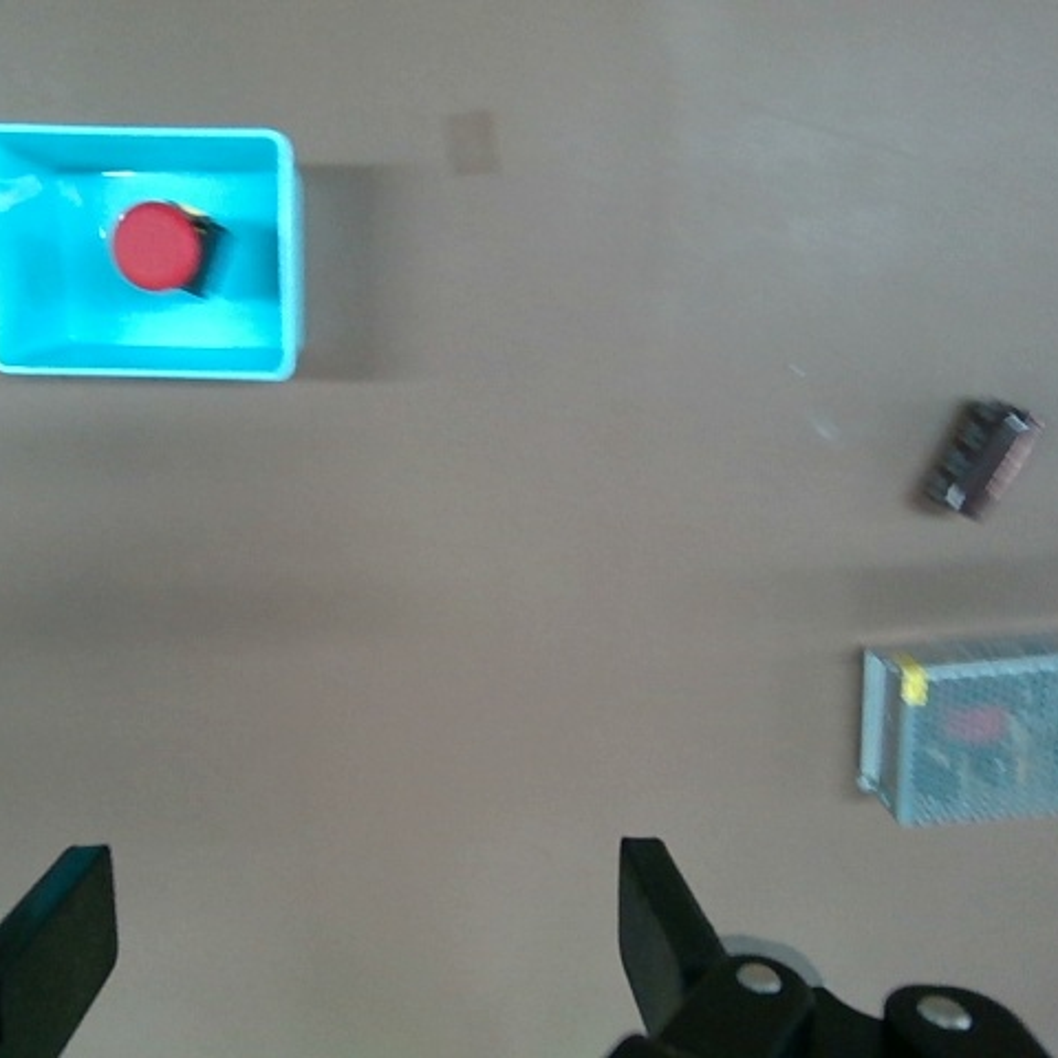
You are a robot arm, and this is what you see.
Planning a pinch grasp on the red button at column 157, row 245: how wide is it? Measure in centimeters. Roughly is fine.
About 4 centimeters, judging by the image.

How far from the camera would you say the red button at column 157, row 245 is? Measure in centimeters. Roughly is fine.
Somewhere near 38 centimeters.

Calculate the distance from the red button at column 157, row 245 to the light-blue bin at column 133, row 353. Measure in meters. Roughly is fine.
About 0.09 meters.

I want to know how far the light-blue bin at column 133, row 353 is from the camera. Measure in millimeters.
449 millimeters, roughly.

